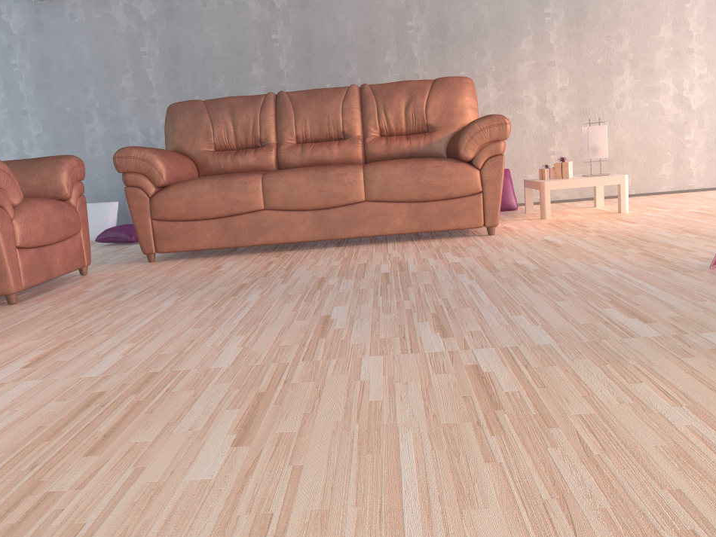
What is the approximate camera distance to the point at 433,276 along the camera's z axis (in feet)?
8.56

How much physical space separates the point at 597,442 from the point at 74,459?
89 cm

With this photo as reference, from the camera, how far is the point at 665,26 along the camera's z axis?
5.11m

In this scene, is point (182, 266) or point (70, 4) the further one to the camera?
point (70, 4)

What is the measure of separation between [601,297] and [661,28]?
13.0ft

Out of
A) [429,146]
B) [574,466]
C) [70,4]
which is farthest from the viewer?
[70,4]

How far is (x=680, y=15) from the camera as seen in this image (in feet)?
16.7

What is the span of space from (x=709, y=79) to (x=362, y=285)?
13.3ft

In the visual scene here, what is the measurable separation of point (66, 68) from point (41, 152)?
0.71m

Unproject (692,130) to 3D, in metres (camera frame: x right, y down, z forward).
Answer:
(2.61, -1.08, 5.23)

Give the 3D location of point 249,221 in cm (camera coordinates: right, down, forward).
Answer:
(-60, -26, 371)

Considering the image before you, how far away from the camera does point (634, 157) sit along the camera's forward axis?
5.28 metres

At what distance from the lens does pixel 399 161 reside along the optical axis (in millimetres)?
3671

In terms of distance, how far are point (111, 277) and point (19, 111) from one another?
2859 millimetres

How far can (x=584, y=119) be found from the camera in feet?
17.2

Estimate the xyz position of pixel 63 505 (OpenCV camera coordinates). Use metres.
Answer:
(-0.44, 0.36, 1.00)

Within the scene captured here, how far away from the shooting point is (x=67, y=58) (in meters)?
5.31

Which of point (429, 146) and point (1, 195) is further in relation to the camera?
point (429, 146)

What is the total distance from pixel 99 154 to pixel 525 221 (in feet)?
11.3

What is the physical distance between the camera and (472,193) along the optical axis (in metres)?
3.64

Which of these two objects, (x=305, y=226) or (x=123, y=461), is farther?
(x=305, y=226)

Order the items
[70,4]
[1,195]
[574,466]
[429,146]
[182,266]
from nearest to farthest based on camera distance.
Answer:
1. [574,466]
2. [1,195]
3. [182,266]
4. [429,146]
5. [70,4]

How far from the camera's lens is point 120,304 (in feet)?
8.49
